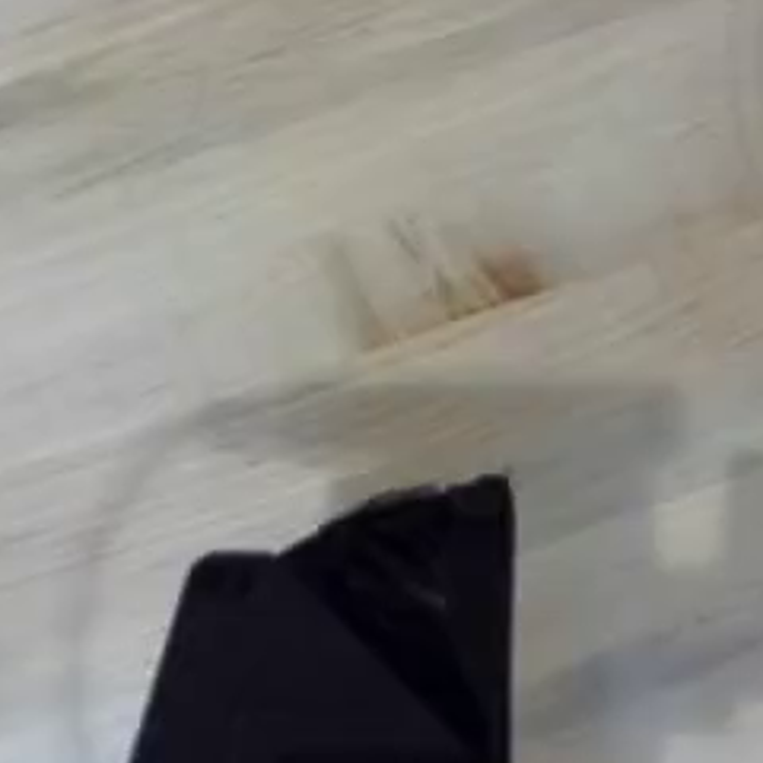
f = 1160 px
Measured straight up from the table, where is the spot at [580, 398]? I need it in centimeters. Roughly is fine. 0 centimetres
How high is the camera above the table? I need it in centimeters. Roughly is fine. 44 centimetres
